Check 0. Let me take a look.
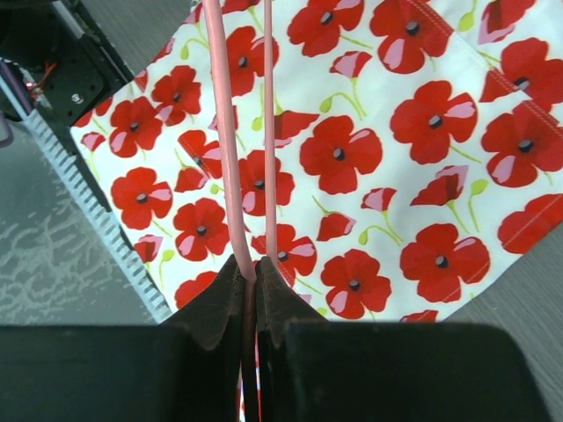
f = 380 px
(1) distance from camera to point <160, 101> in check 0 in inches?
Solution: About 14.5 inches
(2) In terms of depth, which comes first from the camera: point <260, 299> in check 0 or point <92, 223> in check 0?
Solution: Point <260, 299> in check 0
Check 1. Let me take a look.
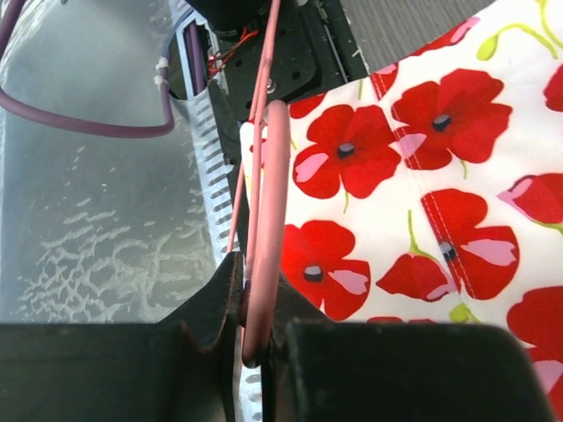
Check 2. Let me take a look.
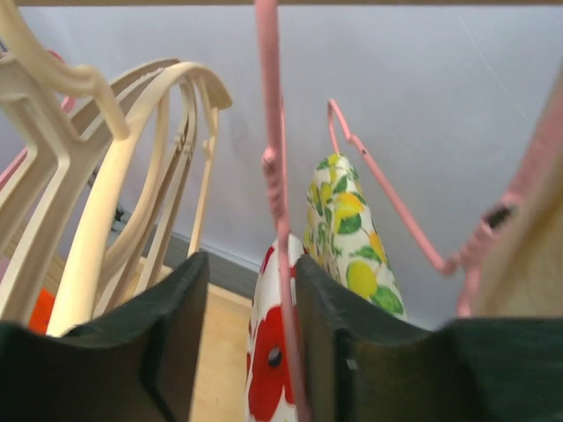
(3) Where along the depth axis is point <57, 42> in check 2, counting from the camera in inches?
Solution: About 21.8 inches
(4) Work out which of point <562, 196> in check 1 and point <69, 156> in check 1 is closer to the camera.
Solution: Point <562, 196> in check 1
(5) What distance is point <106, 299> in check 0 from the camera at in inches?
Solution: About 15.9 inches
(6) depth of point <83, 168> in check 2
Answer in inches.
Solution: About 7.7 inches
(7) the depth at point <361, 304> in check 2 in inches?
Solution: About 3.7 inches
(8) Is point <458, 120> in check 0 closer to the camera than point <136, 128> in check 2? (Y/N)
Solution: N
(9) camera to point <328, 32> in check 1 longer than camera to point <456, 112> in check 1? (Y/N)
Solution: Y
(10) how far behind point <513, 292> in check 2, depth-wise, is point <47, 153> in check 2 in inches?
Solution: About 3.8 inches
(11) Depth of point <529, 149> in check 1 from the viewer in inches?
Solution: About 6.8 inches
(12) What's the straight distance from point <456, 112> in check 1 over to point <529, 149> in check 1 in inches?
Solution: About 1.6 inches
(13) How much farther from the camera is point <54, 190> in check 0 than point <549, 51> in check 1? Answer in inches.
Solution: 9.2 inches
